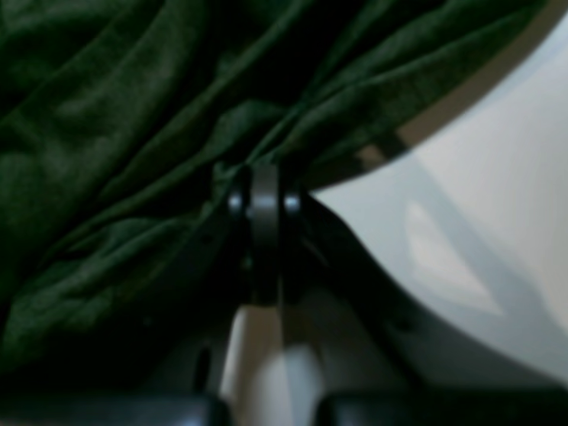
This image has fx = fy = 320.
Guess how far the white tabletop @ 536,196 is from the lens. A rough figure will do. Roughly 10 cm.
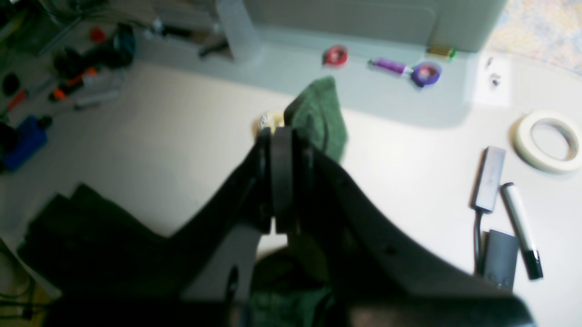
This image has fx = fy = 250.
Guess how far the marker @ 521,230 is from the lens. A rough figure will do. Roughly 37 cm.
